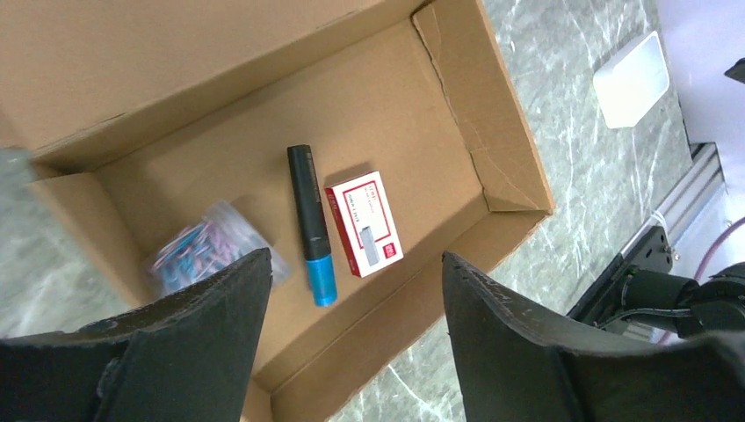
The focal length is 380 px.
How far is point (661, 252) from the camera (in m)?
0.49
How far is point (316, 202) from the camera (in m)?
0.25
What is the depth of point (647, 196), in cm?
47.9
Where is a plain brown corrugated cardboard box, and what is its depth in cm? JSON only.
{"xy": [162, 96], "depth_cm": 16.9}
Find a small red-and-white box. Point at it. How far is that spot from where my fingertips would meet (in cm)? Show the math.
Where the fingertips would meet: at (355, 258), depth ≈ 14.9 cm
Small red-and-white box: at (358, 200), depth ≈ 26.5 cm
Forward = object depth - fingertip depth = 26.5 - 14.9 = 11.6 cm
Right of the fingertips ≈ -0.3 cm
Down from the fingertips ≈ -2.7 cm
Total distance = sqrt(forward^2 + right^2 + down^2) = sqrt(11.6^2 + (-0.3)^2 + (-2.7)^2) = 11.9 cm
